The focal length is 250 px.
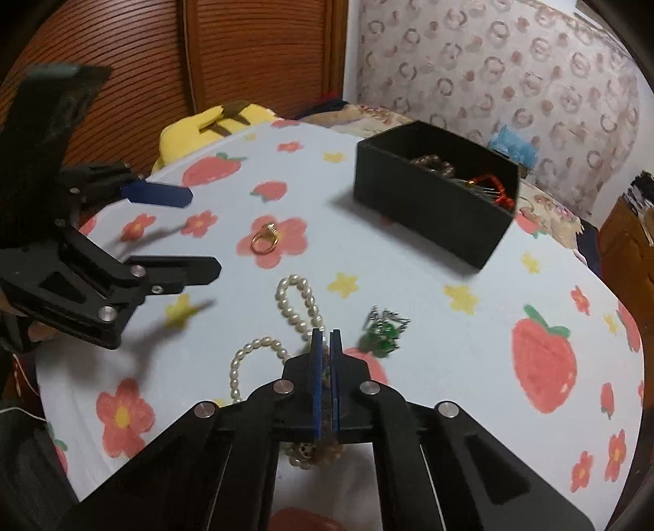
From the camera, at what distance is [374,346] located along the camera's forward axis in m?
0.136

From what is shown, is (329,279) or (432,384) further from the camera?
(329,279)

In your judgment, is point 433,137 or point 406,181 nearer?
point 406,181

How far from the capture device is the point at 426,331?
143 mm

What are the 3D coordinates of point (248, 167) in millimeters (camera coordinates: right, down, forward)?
(-89, -125, 262)

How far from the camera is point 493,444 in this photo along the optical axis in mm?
47

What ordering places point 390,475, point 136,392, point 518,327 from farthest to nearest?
point 518,327, point 136,392, point 390,475

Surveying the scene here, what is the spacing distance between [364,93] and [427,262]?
2285 mm

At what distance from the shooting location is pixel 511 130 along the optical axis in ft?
4.024

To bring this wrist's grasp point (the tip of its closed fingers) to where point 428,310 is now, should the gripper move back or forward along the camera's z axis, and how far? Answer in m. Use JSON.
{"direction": "forward", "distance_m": 0.022}

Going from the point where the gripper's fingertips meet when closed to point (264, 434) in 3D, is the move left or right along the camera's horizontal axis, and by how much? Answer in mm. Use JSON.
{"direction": "left", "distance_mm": 18}

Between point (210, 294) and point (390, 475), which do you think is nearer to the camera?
point (390, 475)

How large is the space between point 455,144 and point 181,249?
290mm

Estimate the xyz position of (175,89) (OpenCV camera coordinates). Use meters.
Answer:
(-0.498, -0.614, 0.547)

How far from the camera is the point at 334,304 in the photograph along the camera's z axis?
0.505ft

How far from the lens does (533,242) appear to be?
197 mm

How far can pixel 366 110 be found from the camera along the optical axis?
3.717 feet

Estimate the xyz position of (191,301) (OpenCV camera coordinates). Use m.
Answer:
(-0.091, 0.018, 0.152)

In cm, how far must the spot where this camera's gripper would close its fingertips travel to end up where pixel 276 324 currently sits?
3.5

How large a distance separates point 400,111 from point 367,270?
84.62 inches

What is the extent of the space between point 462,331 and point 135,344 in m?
0.216

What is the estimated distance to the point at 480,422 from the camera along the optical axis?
10.5cm

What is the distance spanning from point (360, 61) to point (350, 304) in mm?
2351

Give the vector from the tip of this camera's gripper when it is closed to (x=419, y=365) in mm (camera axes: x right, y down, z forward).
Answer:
(52, 15, 0)

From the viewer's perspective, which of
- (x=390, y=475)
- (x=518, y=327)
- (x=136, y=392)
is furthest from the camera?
(x=518, y=327)

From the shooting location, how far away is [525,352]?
128 mm

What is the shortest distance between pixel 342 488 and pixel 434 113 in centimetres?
218.1
